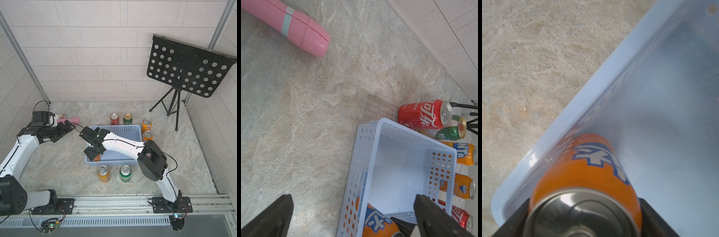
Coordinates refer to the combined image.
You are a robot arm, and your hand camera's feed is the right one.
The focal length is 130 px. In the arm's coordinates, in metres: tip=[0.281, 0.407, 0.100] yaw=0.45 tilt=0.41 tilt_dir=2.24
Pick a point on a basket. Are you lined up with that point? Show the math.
Basket: at (585, 99)
Where the gripper would land: (591, 164)
Gap right in the image ≈ -0.001 m
Gap up in the image ≈ 0.067 m
Image right, in the arm's axes = (cos(yaw), sin(yaw)) = (cos(0.45), sin(0.45)) = (0.900, 0.435)
Image up, in the arm's axes = (-sin(yaw), cos(yaw)) = (-0.435, 0.900)
Move = gap right * image right + gap up * image up = -0.001 * (0.900, 0.435) + 0.067 * (-0.435, 0.900) = (-0.030, 0.060) m
New position = tip + move = (0.281, 0.407) + (-0.030, 0.060) = (0.251, 0.467) m
Length of the move = sqrt((-0.030)^2 + 0.060^2) = 0.067 m
Lined up (within 0.02 m)? 0.067 >= 0.02, so no
